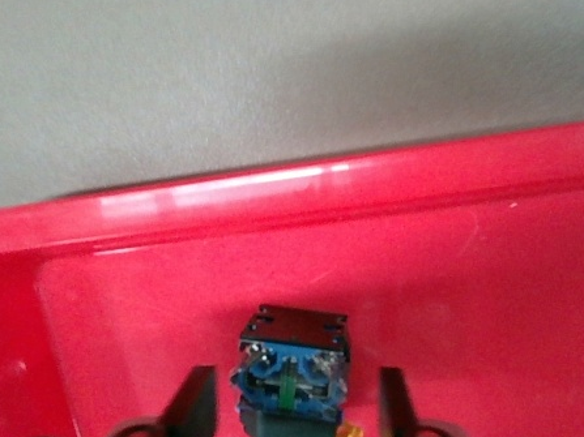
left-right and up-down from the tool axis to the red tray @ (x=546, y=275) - Right by 0.084 m and up by 0.044 m
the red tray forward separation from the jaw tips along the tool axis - 0.009 m
